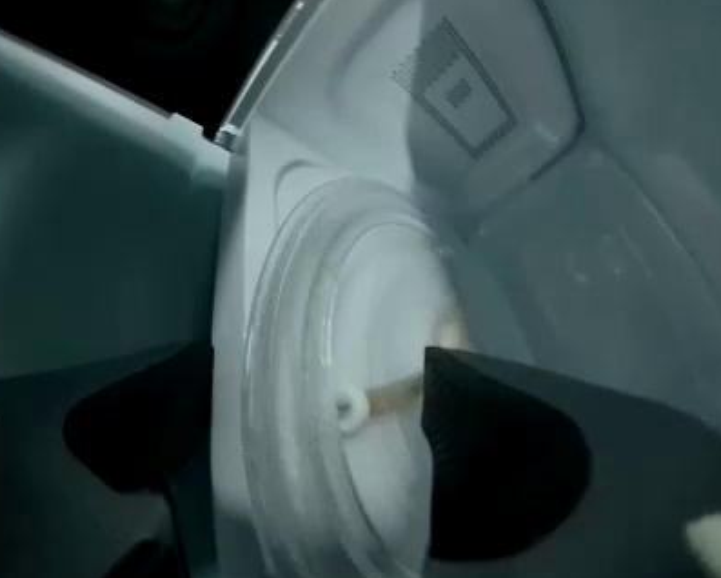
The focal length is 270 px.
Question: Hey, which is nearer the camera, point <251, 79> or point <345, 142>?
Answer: point <251, 79>

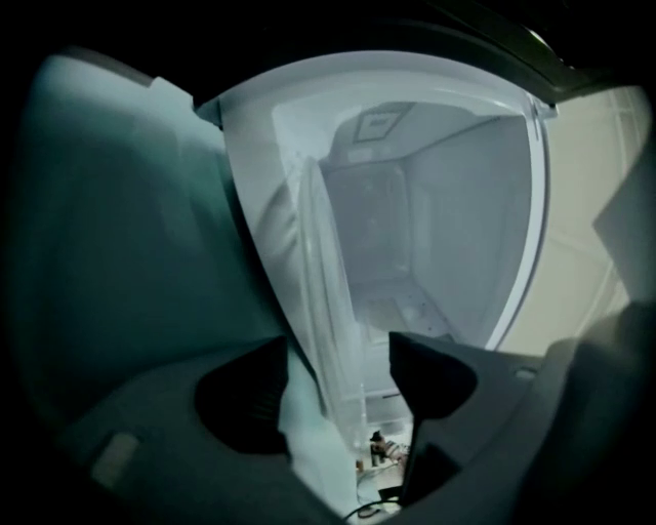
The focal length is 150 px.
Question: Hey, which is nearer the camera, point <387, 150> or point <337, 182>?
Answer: point <387, 150>

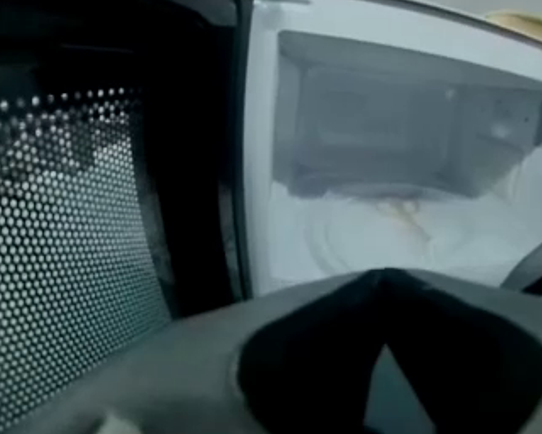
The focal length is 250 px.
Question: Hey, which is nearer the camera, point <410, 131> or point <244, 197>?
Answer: point <244, 197>

